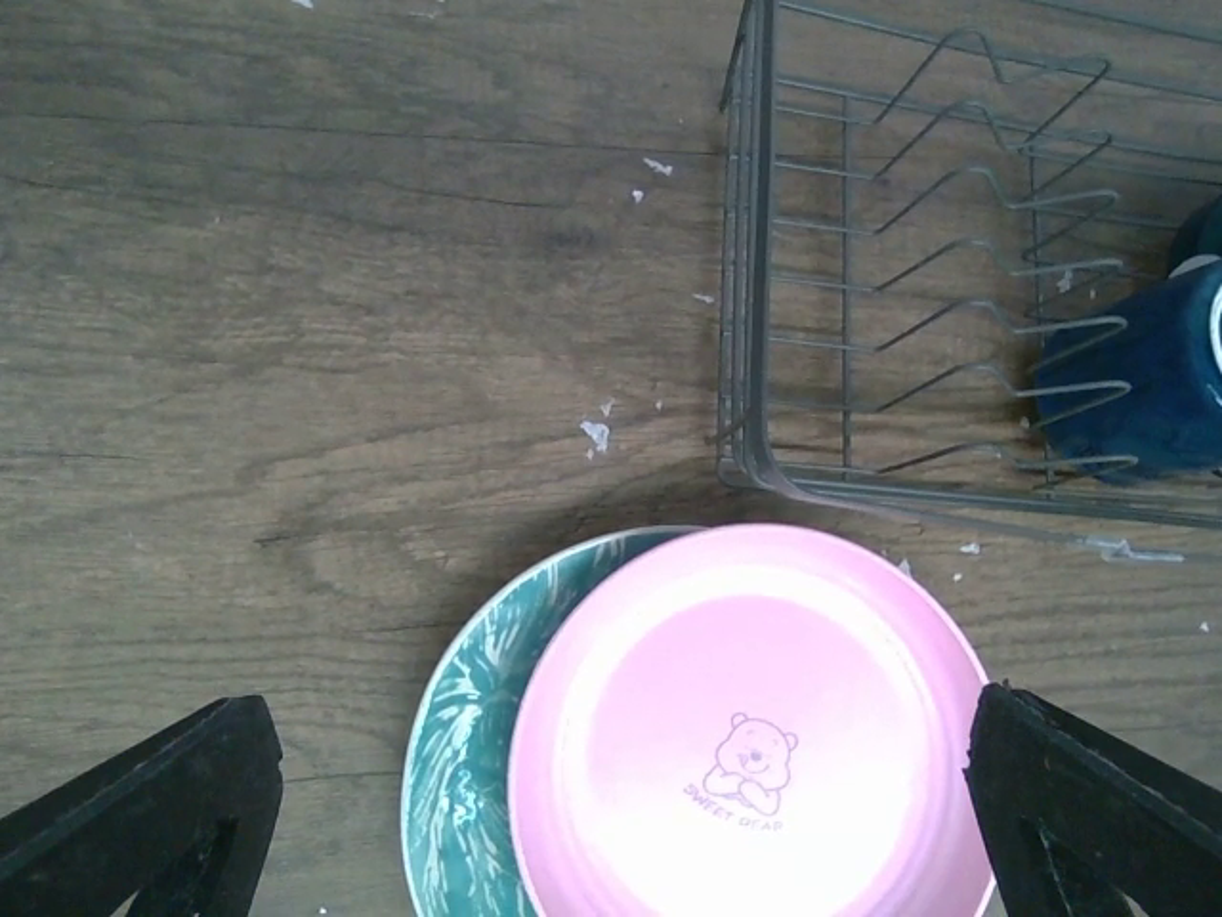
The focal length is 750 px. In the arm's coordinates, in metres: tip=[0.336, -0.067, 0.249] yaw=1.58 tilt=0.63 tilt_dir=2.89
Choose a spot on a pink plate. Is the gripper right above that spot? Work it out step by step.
Pink plate: pixel (745, 717)
Going straight down, the gripper lands at: (525, 643)
Error right in the picture ≈ 0.093 m
Error up in the picture ≈ -0.032 m
Picture right, in the arm's axes = (cos(yaw), sin(yaw)) = (cos(1.58), sin(1.58)) = (-0.009, 1.000)
Picture up, in the arm's axes = (-sin(yaw), cos(yaw)) = (-1.000, -0.009)
Move = error right × picture right + error up × picture up = 0.093 × (-0.009, 1.000) + (-0.032) × (-1.000, -0.009) = (0.031, 0.093) m
New position = tip + move = (0.336, -0.067) + (0.031, 0.093) = (0.367, 0.026) m
Length of the move = √(0.031² + 0.093²) = 0.098 m
Lined up (within 0.02 m)? 0.098 ≥ 0.02, so no
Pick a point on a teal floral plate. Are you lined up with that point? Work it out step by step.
Teal floral plate: pixel (461, 864)
Going straight down, the gripper lands at: (525, 643)
Error right in the picture ≈ -0.024 m
Error up in the picture ≈ -0.084 m
Picture right, in the arm's axes = (cos(yaw), sin(yaw)) = (cos(1.58), sin(1.58)) = (-0.009, 1.000)
Picture up, in the arm's axes = (-sin(yaw), cos(yaw)) = (-1.000, -0.009)
Move = error right × picture right + error up × picture up = -0.024 × (-0.009, 1.000) + (-0.084) × (-1.000, -0.009) = (0.084, -0.023) m
New position = tip + move = (0.336, -0.067) + (0.084, -0.023) = (0.420, -0.090) m
Length of the move = √(0.084² + (-0.023)²) = 0.087 m
Lined up (within 0.02 m)? 0.087 ≥ 0.02, so no
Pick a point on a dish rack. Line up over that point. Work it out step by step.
Dish rack: pixel (944, 214)
Going straight down, the gripper lands at: (525, 643)
Error right in the picture ≈ 0.221 m
Error up in the picture ≈ 0.218 m
Picture right, in the arm's axes = (cos(yaw), sin(yaw)) = (cos(1.58), sin(1.58)) = (-0.009, 1.000)
Picture up, in the arm's axes = (-sin(yaw), cos(yaw)) = (-1.000, -0.009)
Move = error right × picture right + error up × picture up = 0.221 × (-0.009, 1.000) + 0.218 × (-1.000, -0.009) = (-0.220, 0.219) m
New position = tip + move = (0.336, -0.067) + (-0.220, 0.219) = (0.116, 0.152) m
Length of the move = √((-0.220)² + 0.219²) = 0.310 m
Lined up before the move (within 0.02 m)? 0.310 ≥ 0.02, so no
